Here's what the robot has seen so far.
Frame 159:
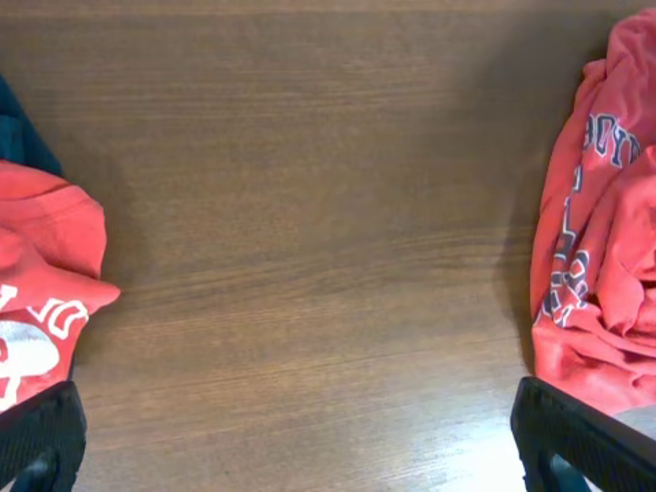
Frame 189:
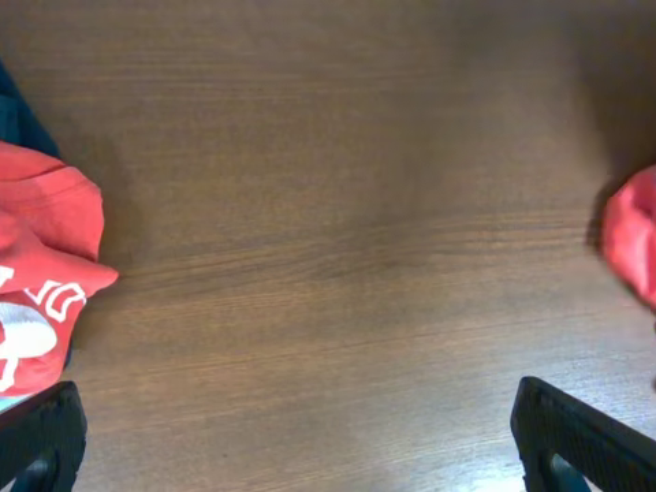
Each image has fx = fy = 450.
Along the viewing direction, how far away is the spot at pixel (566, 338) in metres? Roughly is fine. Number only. 0.44
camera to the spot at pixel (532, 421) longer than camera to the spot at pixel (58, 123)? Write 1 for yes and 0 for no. 0
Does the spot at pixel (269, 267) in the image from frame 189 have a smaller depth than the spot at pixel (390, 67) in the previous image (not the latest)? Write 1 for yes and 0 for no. 1
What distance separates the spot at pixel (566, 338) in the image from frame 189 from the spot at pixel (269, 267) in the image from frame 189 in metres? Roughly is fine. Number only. 0.30
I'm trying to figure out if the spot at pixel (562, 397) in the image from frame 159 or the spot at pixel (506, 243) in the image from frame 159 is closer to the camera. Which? spot at pixel (562, 397) in the image from frame 159
